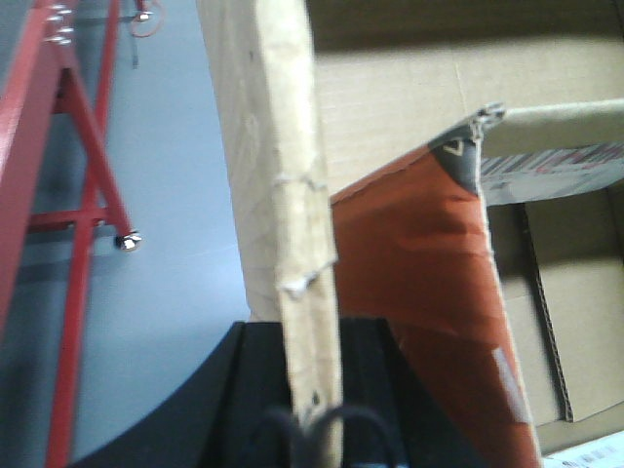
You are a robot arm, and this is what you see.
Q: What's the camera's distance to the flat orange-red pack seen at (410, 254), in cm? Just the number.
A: 19.1
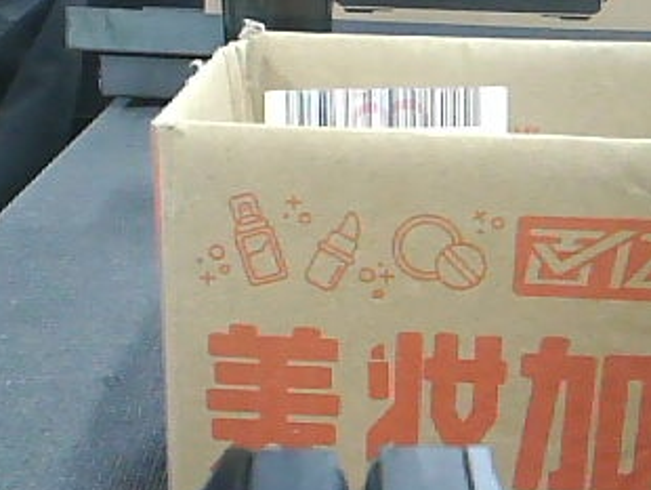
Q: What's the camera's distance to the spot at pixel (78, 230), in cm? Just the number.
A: 63.1
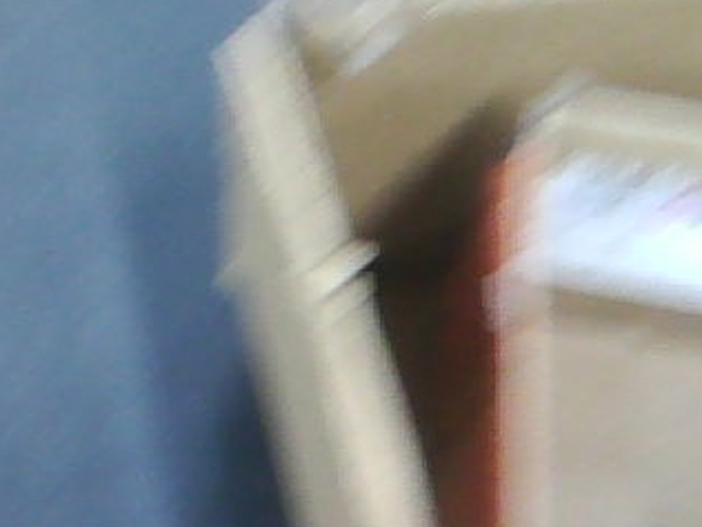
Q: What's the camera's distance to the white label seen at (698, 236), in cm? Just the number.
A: 37.9
